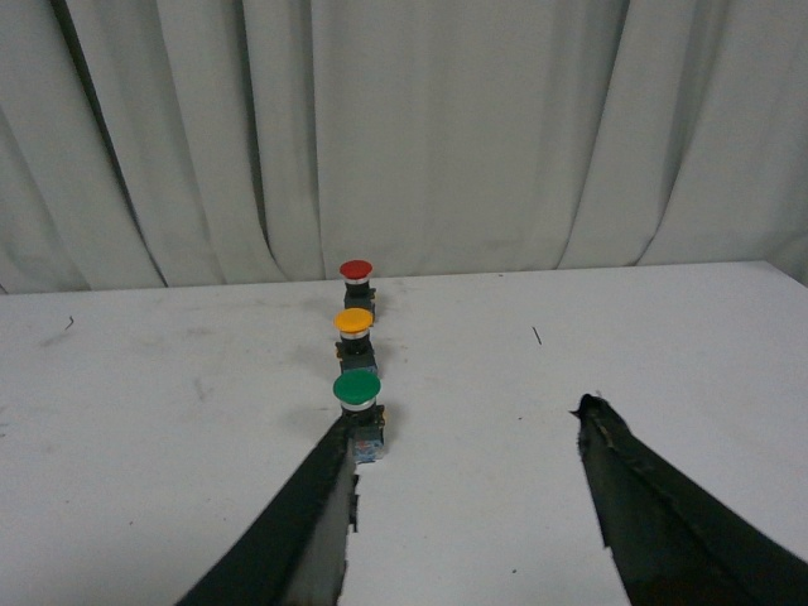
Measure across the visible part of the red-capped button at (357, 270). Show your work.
True span ≈ 3.6 cm
Edges: (340, 270), (371, 270)
Span in the image = 371 - 340 = 31 px
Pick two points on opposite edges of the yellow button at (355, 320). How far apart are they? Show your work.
True span ≈ 3.7 cm
Edges: (333, 320), (371, 320)
Span in the image = 371 - 333 = 38 px
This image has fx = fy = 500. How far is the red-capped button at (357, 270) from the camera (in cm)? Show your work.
Distance from the camera = focal length · true span / span in the image = 500 · 3.6 / 31 = 58.1 cm
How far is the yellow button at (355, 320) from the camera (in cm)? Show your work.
Distance from the camera = focal length · true span / span in the image = 500 · 3.7 / 38 = 48.7 cm
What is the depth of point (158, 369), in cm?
55.0
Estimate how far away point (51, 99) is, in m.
0.548
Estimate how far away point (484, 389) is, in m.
0.505
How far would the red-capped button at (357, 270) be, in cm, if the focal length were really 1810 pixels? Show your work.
Distance from the camera = focal length · true span / span in the image = 1810 · 3.6 / 31 = 210.2 cm
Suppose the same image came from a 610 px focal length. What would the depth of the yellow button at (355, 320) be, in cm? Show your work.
Distance from the camera = focal length · true span / span in the image = 610 · 3.7 / 38 = 59.4 cm
